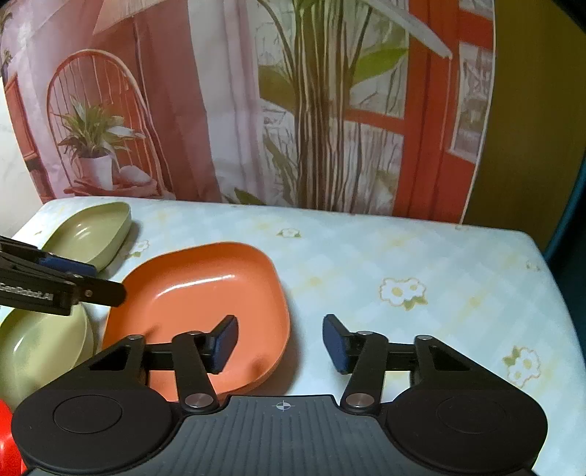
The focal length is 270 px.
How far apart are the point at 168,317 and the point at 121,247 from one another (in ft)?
0.568

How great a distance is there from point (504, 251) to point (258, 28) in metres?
0.409

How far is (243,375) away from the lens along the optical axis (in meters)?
0.176

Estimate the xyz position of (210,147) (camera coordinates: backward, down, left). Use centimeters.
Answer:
(-39.9, -17.2, 11.1)

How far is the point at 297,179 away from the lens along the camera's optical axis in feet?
1.283

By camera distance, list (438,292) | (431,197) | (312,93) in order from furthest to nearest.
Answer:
(431,197), (312,93), (438,292)

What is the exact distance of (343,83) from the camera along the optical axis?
0.892 ft

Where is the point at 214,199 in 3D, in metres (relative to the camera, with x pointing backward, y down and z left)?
(-0.473, -0.100, 0.117)

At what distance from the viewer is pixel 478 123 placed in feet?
0.775

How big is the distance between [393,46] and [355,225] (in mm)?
223

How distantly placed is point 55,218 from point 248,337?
0.501 metres

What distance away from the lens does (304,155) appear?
1.175ft

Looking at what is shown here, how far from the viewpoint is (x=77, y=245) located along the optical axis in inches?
12.49

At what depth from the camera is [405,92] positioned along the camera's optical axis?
25.2cm

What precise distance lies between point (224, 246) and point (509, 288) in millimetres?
288

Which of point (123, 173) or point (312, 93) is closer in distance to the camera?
point (312, 93)

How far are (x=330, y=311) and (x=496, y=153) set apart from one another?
11.67 inches

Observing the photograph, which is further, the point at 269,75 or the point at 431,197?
the point at 431,197

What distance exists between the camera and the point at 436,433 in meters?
0.040

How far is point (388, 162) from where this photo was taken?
12.38 inches

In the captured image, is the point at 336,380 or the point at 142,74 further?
the point at 142,74

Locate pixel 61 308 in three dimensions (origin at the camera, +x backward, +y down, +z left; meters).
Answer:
(-0.118, 0.030, 0.126)

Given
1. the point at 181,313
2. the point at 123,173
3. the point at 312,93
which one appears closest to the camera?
the point at 181,313
